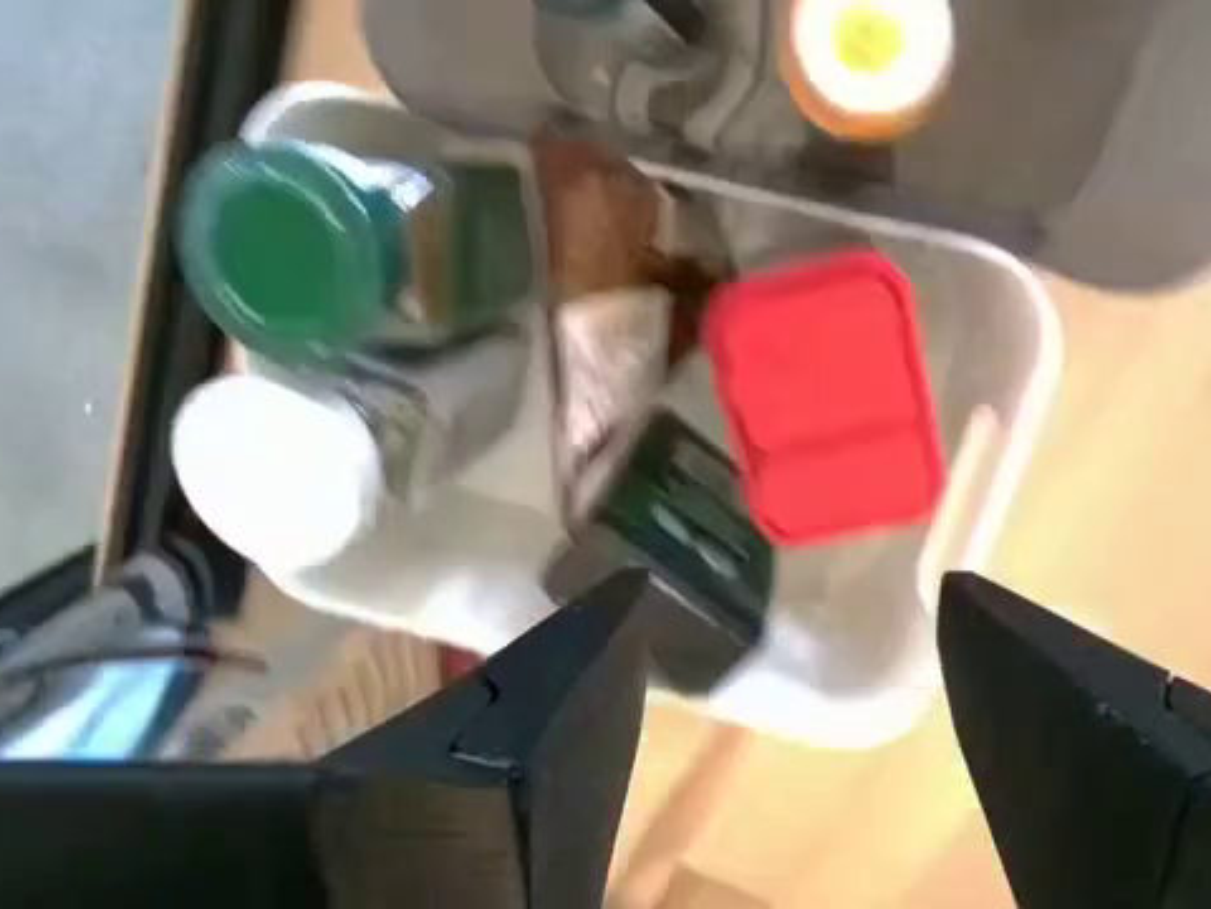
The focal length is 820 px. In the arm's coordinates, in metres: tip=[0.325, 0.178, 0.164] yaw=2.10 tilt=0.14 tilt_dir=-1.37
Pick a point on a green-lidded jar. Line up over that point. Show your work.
Green-lidded jar: pixel (293, 233)
Spot straight below the gripper: (809, 436)
Gap right in the picture ≈ -0.103 m
Gap up in the picture ≈ 0.046 m
Picture right, in the arm's axes = (cos(yaw), sin(yaw)) = (cos(2.10), sin(2.10)) = (-0.505, 0.863)
Picture up, in the arm's axes = (-sin(yaw), cos(yaw)) = (-0.863, -0.505)
Move = gap right × picture right + gap up × picture up = -0.103 × (-0.505, 0.863) + 0.046 × (-0.863, -0.505) = (0.012, -0.112) m
Goal = tip + move = (0.325, 0.178) + (0.012, -0.112) = (0.337, 0.066) m
Distance to move = √(0.012² + (-0.112)²) = 0.113 m
Lined up already (within 0.02 m)? 0.113 ≥ 0.02, so no
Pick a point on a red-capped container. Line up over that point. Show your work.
Red-capped container: pixel (823, 390)
Spot straight below the gripper: (809, 436)
Gap right in the picture ≈ 0.003 m
Gap up in the picture ≈ 0.011 m
Picture right, in the arm's axes = (cos(yaw), sin(yaw)) = (cos(2.10), sin(2.10)) = (-0.505, 0.863)
Picture up, in the arm's axes = (-sin(yaw), cos(yaw)) = (-0.863, -0.505)
Move = gap right × picture right + gap up × picture up = 0.003 × (-0.505, 0.863) + 0.011 × (-0.863, -0.505) = (-0.011, -0.003) m
Goal = tip + move = (0.325, 0.178) + (-0.011, -0.003) = (0.314, 0.175) m
Distance to move = √((-0.011)² + (-0.003)²) = 0.011 m
Lined up already (within 0.02 m)? 0.011 < 0.02, so yes
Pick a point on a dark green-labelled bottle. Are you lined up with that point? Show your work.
Dark green-labelled bottle: pixel (690, 534)
Spot straight below the gripper: (809, 436)
Gap right in the picture ≈ -0.032 m
Gap up in the picture ≈ -0.035 m
Picture right, in the arm's axes = (cos(yaw), sin(yaw)) = (cos(2.10), sin(2.10)) = (-0.505, 0.863)
Picture up, in the arm's axes = (-sin(yaw), cos(yaw)) = (-0.863, -0.505)
Move = gap right × picture right + gap up × picture up = -0.032 × (-0.505, 0.863) + (-0.035) × (-0.863, -0.505) = (0.046, -0.010) m
Goal = tip + move = (0.325, 0.178) + (0.046, -0.010) = (0.371, 0.168) m
Distance to move = √(0.046² + (-0.010)²) = 0.047 m
Lined up (within 0.02 m)? 0.047 ≥ 0.02, so no
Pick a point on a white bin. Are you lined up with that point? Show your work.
White bin: pixel (1012, 380)
Spot straight below the gripper: (809, 436)
Gap right in the picture ≈ 0.048 m
Gap up in the picture ≈ 0.010 m
Picture right, in the arm's axes = (cos(yaw), sin(yaw)) = (cos(2.10), sin(2.10)) = (-0.505, 0.863)
Picture up, in the arm's axes = (-sin(yaw), cos(yaw)) = (-0.863, -0.505)
Move = gap right × picture right + gap up × picture up = 0.048 × (-0.505, 0.863) + 0.010 × (-0.863, -0.505) = (-0.033, 0.036) m
Goal = tip + move = (0.325, 0.178) + (-0.033, 0.036) = (0.292, 0.214) m
Distance to move = √((-0.033)² + 0.036²) = 0.049 m
Lined up (within 0.02 m)? 0.049 ≥ 0.02, so no
